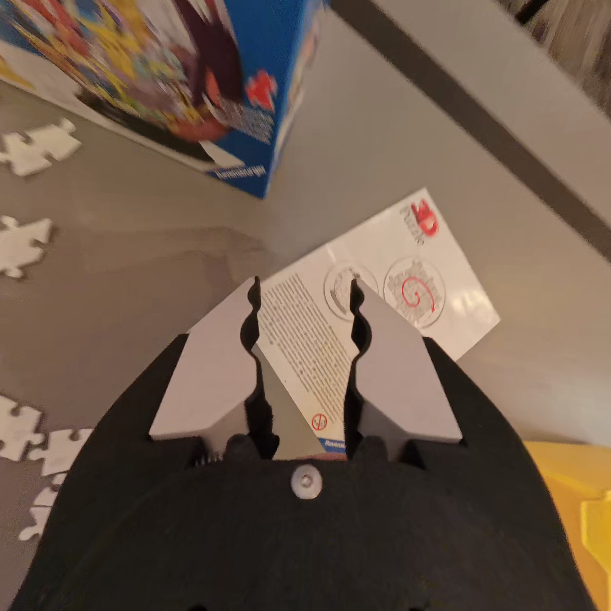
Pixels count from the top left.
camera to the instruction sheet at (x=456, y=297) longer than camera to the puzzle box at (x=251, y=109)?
Yes
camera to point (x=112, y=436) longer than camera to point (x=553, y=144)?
No
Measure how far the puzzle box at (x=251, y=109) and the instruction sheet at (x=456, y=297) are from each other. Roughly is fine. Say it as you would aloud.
Nine inches
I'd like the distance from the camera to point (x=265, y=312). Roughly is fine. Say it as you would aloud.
Eight inches
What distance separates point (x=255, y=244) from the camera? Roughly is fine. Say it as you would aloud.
Eight inches
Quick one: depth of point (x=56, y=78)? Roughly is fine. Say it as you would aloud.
Six inches
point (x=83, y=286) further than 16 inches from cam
No
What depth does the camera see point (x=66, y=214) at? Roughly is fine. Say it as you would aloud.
Six inches
